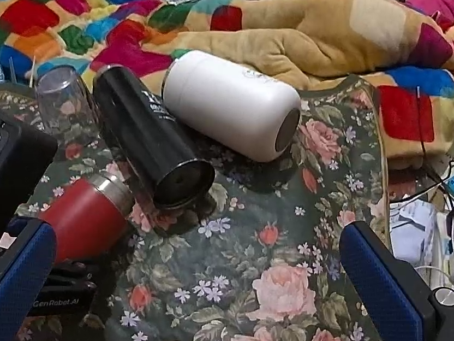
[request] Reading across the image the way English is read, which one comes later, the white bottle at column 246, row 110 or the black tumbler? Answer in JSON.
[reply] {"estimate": "the white bottle"}
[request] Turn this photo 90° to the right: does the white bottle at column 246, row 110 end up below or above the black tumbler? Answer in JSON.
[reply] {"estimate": "below"}
